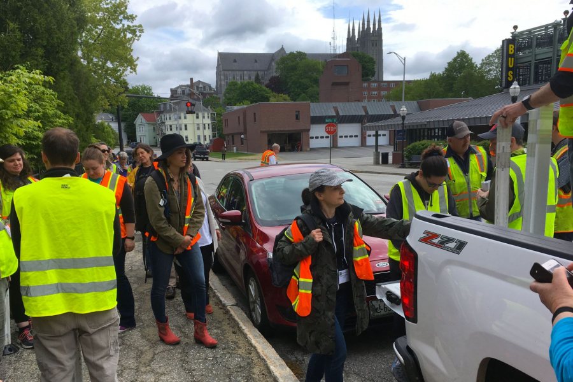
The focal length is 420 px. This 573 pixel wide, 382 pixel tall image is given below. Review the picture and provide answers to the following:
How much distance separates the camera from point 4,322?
3.21 m

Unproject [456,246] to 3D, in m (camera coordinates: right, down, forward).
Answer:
(0.75, 0.24, 1.85)

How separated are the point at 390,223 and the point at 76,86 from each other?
57.2 ft

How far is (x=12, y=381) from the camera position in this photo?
3434 mm

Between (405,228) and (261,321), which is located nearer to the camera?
(405,228)

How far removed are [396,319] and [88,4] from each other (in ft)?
85.9

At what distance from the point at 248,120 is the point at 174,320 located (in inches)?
2262

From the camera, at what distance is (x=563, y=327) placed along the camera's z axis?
1.17 meters

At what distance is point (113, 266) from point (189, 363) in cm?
143

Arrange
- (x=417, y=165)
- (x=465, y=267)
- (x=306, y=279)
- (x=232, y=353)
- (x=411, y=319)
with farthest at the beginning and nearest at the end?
(x=417, y=165) → (x=232, y=353) → (x=306, y=279) → (x=411, y=319) → (x=465, y=267)

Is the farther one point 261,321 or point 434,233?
point 261,321

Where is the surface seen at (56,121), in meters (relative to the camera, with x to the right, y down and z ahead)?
(-6.00, -1.82, 10.98)

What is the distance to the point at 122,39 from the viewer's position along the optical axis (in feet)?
86.5

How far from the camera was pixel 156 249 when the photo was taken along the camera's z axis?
3.86 meters

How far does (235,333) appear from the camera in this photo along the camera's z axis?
4.21m

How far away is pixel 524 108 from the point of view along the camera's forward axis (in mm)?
2234

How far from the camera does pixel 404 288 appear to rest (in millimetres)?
2248

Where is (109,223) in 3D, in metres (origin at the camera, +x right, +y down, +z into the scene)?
(-1.10, 0.20, 2.63)

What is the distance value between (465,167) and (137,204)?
325 cm

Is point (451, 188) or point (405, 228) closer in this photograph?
point (405, 228)

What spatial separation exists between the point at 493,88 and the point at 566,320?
74871mm

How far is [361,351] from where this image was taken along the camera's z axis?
13.0 ft

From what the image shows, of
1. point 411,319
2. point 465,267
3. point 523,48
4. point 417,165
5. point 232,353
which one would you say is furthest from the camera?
point 523,48
